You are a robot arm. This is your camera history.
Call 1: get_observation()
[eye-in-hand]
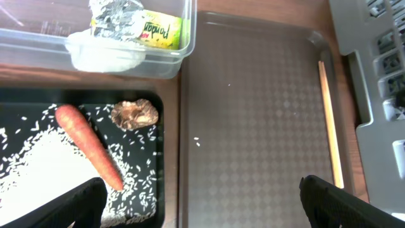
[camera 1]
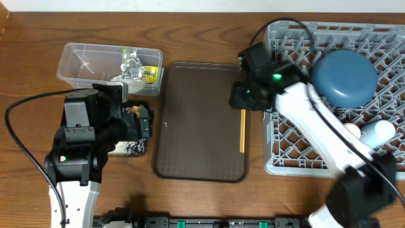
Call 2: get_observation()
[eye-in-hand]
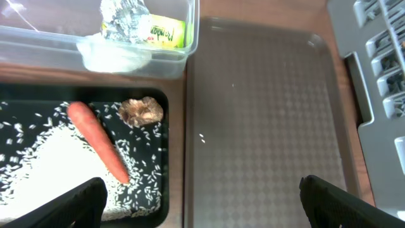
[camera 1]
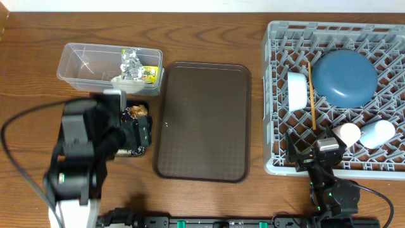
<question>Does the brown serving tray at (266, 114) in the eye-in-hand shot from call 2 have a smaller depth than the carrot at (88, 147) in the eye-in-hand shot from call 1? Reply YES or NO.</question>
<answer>NO.</answer>
